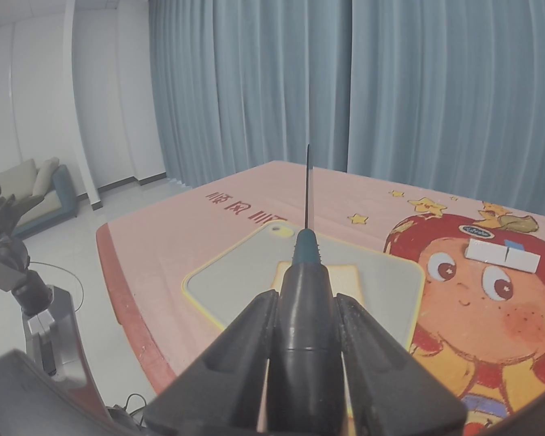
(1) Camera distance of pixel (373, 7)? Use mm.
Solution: Pixel (373, 7) sits 588 mm from the camera.
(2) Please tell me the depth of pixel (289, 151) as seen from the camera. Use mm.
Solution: The camera sees pixel (289, 151) at a depth of 1309 mm.
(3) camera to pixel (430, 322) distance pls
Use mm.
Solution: The picture puts pixel (430, 322) at a depth of 168 mm.
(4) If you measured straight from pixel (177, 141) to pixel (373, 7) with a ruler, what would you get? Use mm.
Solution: The direct distance between pixel (177, 141) and pixel (373, 7) works out to 2492 mm.
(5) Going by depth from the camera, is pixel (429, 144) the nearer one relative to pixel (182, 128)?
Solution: Yes
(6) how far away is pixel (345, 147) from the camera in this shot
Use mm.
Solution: The distance between the lens and pixel (345, 147) is 1018 mm.
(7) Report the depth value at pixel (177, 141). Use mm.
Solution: In camera coordinates, pixel (177, 141) has a depth of 2457 mm.
